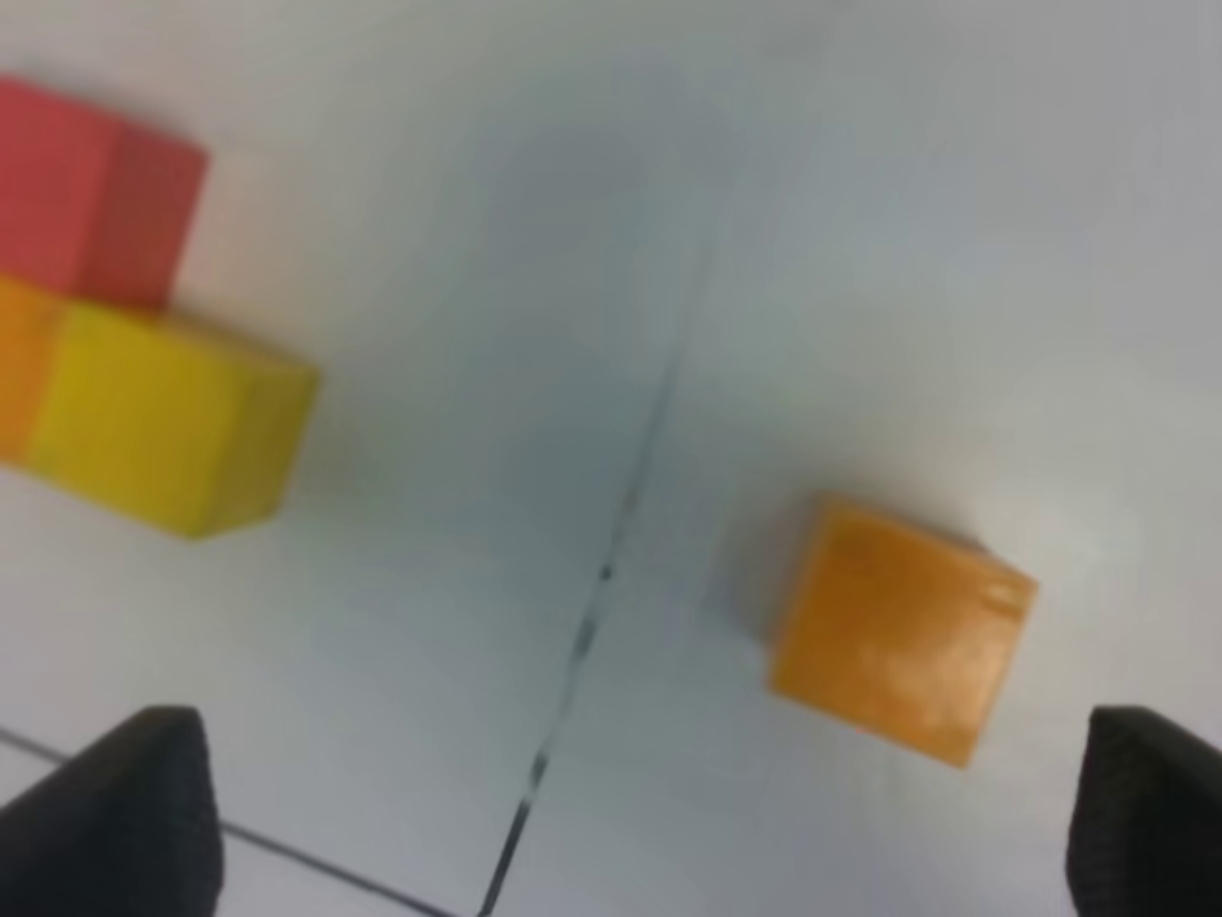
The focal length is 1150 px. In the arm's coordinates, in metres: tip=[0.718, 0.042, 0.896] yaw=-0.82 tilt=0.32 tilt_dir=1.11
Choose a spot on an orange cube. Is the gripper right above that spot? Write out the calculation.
Orange cube: at (905, 619)
Where the gripper would land: (707, 520)
Error right in the picture ≈ 0.042 m
Error up in the picture ≈ -0.013 m
Picture right, in the arm's axes = (cos(yaw), sin(yaw)) = (cos(-0.82), sin(-0.82)) = (0.682, -0.731)
Picture up, in the arm's axes = (-sin(yaw), cos(yaw)) = (0.731, 0.682)
Move = error right × picture right + error up × picture up = 0.042 × (0.682, -0.731) + (-0.013) × (0.731, 0.682) = (0.019, -0.040) m
Goal = tip + move = (0.718, 0.042) + (0.019, -0.040) = (0.737, 0.002) m
Length of the move = √(0.019² + (-0.040)²) = 0.044 m
Lined up (within 0.02 m)? 0.044 ≥ 0.02, so no
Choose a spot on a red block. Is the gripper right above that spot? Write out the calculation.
Red block: at (100, 191)
Where the gripper would land: (707, 520)
Error right in the picture ≈ -0.128 m
Error up in the picture ≈ 0.076 m
Picture right, in the arm's axes = (cos(yaw), sin(yaw)) = (cos(-0.82), sin(-0.82)) = (0.682, -0.731)
Picture up, in the arm's axes = (-sin(yaw), cos(yaw)) = (0.731, 0.682)
Move = error right × picture right + error up × picture up = -0.128 × (0.682, -0.731) + 0.076 × (0.731, 0.682) = (-0.032, 0.145) m
Goal = tip + move = (0.718, 0.042) + (-0.032, 0.145) = (0.686, 0.187) m
Length of the move = √((-0.032)² + 0.145²) = 0.148 m
Lined up (within 0.02 m)? 0.148 ≥ 0.02, so no
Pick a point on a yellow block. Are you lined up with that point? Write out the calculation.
Yellow block: at (172, 421)
Where the gripper would land: (707, 520)
Error right in the picture ≈ -0.110 m
Error up in the picture ≈ 0.027 m
Picture right, in the arm's axes = (cos(yaw), sin(yaw)) = (cos(-0.82), sin(-0.82)) = (0.682, -0.731)
Picture up, in the arm's axes = (-sin(yaw), cos(yaw)) = (0.731, 0.682)
Move = error right × picture right + error up × picture up = -0.110 × (0.682, -0.731) + 0.027 × (0.731, 0.682) = (-0.055, 0.099) m
Goal = tip + move = (0.718, 0.042) + (-0.055, 0.099) = (0.663, 0.141) m
Length of the move = √((-0.055)² + 0.099²) = 0.113 m
Lined up (within 0.02 m)? 0.113 ≥ 0.02, so no
